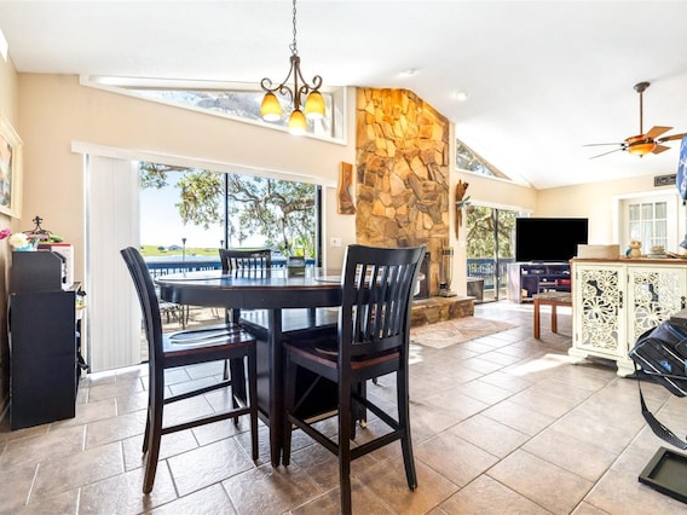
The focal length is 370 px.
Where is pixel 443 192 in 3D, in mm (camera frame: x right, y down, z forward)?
(1584, -1025, 5925)

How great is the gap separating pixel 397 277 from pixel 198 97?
3.35 meters

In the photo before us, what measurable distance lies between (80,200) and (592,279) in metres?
4.42

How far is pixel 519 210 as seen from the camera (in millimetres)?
7575

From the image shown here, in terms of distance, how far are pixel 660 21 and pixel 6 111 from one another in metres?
5.21

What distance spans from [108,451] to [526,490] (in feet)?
6.57

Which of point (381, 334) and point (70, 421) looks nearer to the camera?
point (381, 334)

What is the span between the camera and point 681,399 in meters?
2.54

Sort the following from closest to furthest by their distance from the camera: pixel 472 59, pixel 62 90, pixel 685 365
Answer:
pixel 685 365 < pixel 62 90 < pixel 472 59

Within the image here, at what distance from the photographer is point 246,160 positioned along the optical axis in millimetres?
4017

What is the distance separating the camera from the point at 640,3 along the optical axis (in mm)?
3011

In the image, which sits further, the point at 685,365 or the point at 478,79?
the point at 478,79

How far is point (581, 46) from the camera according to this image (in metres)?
3.70

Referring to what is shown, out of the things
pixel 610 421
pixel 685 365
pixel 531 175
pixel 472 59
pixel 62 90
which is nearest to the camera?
pixel 685 365

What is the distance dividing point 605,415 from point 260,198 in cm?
374

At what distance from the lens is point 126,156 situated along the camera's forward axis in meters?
3.26

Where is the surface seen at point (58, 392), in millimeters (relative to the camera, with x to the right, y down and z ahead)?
(-1704, 808, 2217)

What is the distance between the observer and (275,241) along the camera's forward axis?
4.56 meters

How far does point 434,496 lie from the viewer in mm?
1550

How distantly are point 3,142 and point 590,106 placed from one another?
19.7 feet

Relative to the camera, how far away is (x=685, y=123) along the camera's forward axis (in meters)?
4.89

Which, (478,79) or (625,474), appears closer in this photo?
(625,474)

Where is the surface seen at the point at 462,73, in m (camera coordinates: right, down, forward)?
(1.45, -2.24, 4.54)
